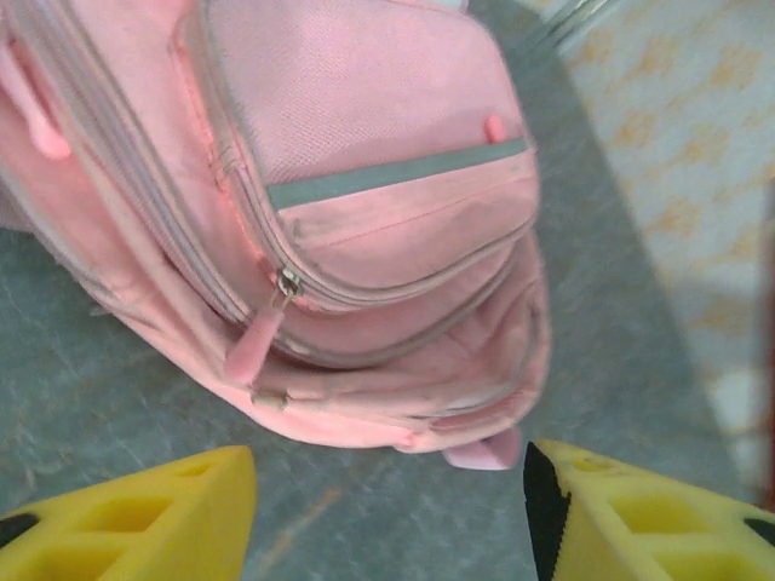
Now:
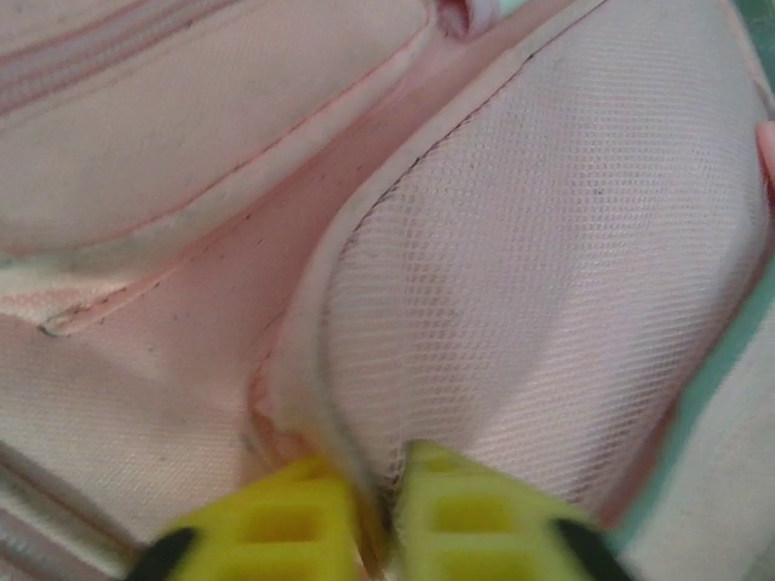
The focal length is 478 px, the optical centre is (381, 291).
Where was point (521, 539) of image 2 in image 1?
on the gripper
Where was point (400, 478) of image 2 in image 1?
on the gripper
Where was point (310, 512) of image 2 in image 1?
on the gripper
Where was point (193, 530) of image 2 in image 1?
on the gripper
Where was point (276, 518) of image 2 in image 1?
on the gripper
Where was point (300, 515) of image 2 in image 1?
on the gripper
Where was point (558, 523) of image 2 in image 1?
on the gripper
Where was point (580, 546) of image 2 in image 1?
on the gripper
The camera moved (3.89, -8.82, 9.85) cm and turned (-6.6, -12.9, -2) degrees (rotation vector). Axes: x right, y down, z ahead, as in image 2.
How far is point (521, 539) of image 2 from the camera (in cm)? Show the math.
In image 1: it moves with the camera, so can't triangulate
Depth ≈ 5.8 cm
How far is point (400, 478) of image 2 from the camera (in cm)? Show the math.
In image 1: it moves with the camera, so can't triangulate
Depth ≈ 7.7 cm
